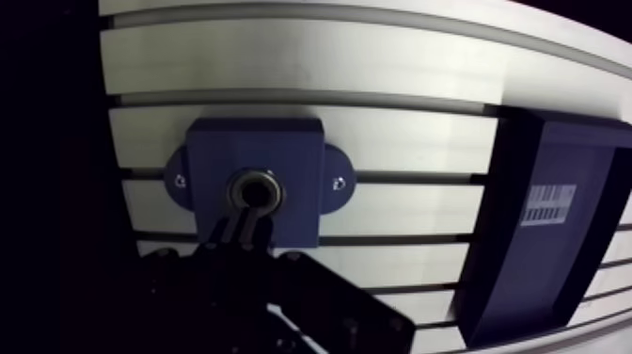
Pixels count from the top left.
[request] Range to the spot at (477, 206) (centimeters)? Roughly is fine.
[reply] approximately 24 cm
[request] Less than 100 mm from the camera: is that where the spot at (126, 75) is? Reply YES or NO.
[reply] NO
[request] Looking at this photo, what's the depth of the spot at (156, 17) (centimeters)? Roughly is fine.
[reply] approximately 18 cm
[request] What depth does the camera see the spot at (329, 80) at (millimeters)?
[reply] approximately 199 mm
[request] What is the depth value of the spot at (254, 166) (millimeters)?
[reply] approximately 195 mm
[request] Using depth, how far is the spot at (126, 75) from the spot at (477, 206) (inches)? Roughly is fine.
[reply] approximately 10 in
